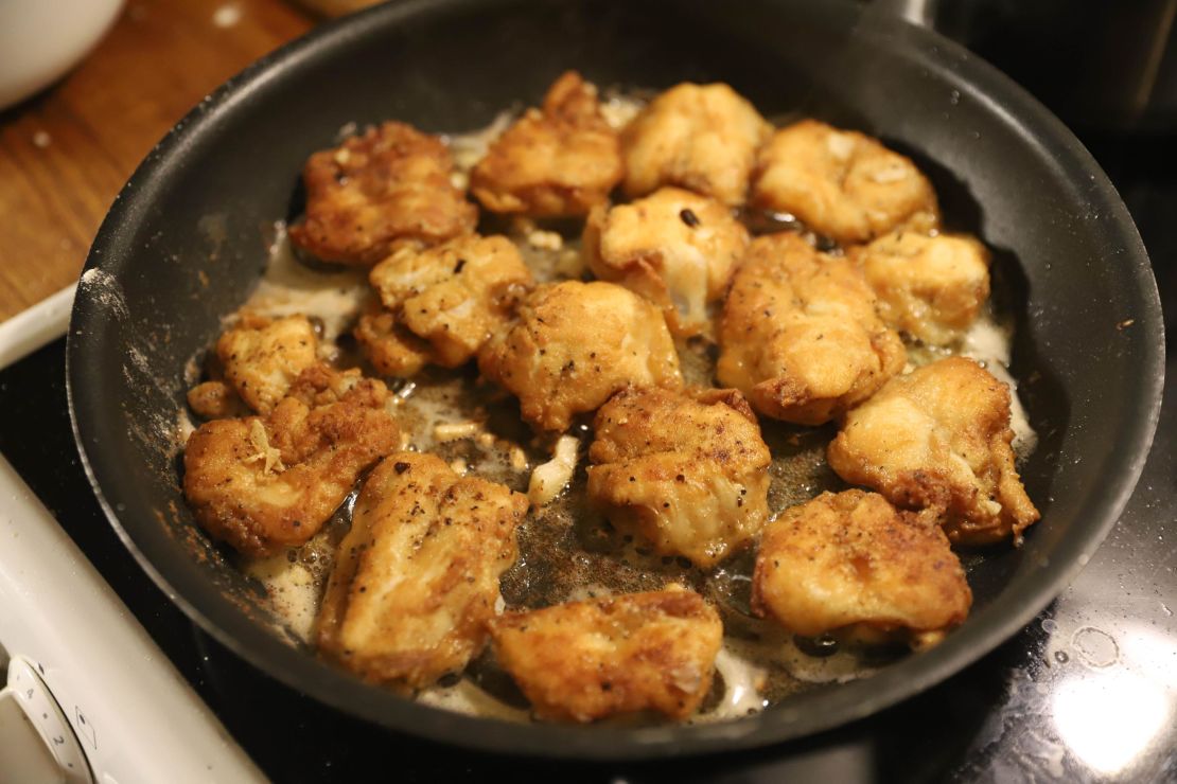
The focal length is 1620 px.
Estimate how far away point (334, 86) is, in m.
0.522
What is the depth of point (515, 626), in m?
0.410
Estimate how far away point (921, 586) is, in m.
0.408
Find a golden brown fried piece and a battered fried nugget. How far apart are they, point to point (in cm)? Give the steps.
Golden brown fried piece: at (419, 571), depth ≈ 41.8 cm
Battered fried nugget: at (613, 654), depth ≈ 40.1 cm
Offset across the image ≈ 5.3 cm
Depth offset = 41.8 − 40.1 = 1.7 cm
Straight-line distance = √(offset across the image² + depth offset²) = √(5.3² + 1.7²) = 5.6 cm
